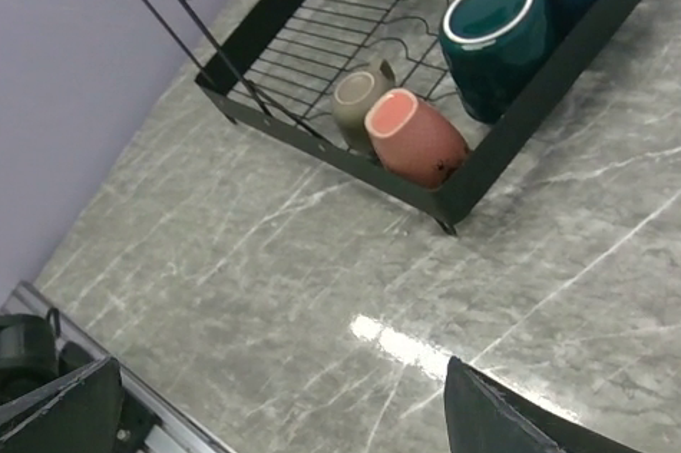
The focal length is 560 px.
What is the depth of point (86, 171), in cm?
83.4
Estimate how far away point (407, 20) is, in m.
0.621
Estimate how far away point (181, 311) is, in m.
0.637
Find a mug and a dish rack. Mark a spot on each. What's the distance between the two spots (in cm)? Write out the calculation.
Mug: pixel (420, 146), depth: about 44.0 cm
Dish rack: pixel (327, 17), depth: about 71.7 cm
Difference in the image plane: about 25.1 cm
Depth difference = 71.7 - 44.0 = 27.7 cm
Total distance = sqrt(difference in the image plane^2 + depth difference^2) = sqrt(25.1^2 + 27.7^2) = 37.4 cm
